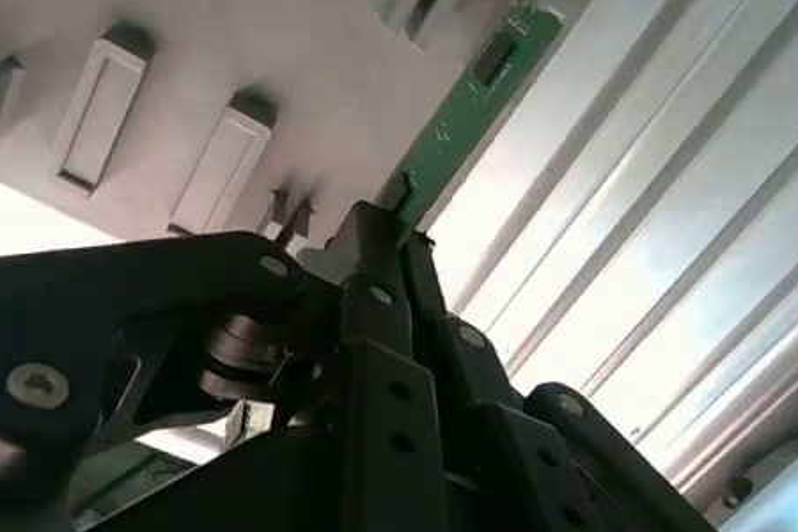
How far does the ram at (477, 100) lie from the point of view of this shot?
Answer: Maybe 158 millimeters.
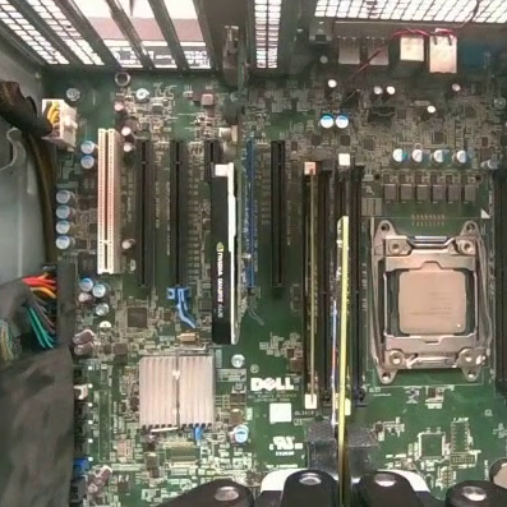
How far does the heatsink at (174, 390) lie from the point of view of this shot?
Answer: Maybe 302 millimeters.
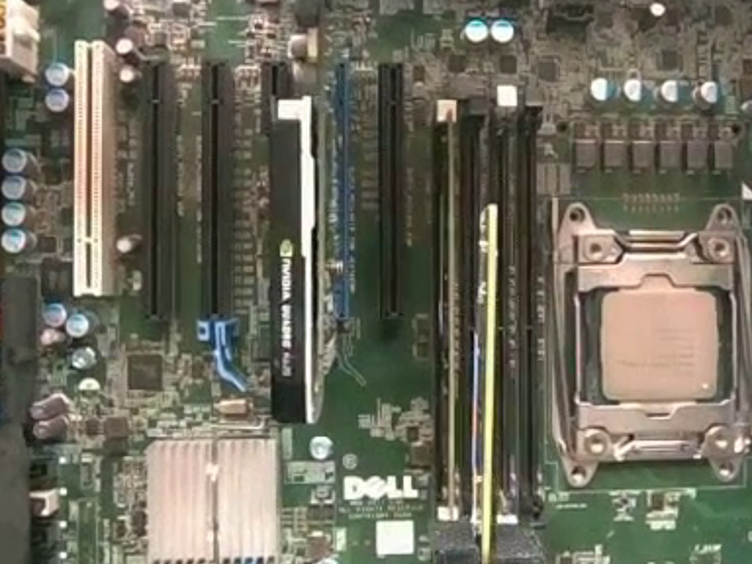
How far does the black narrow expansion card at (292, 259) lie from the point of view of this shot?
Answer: Maybe 208 millimeters.
